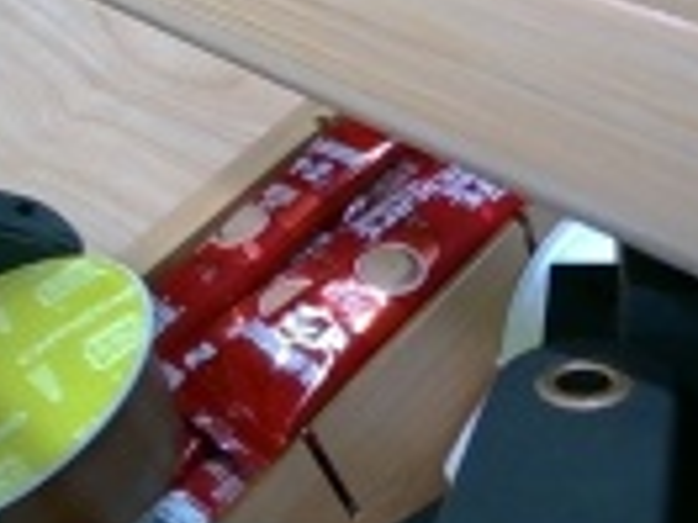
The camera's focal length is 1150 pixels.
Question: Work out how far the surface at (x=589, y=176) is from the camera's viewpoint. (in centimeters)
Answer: approx. 6.9 cm

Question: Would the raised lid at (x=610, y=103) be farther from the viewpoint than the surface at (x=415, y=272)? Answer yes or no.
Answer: no

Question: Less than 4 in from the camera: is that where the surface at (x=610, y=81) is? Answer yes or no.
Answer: yes

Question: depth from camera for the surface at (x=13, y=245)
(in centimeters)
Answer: approx. 22.1 cm

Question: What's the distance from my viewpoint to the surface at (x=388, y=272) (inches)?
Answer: approx. 10.3 in

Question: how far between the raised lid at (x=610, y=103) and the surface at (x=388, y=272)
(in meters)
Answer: approx. 0.194 m

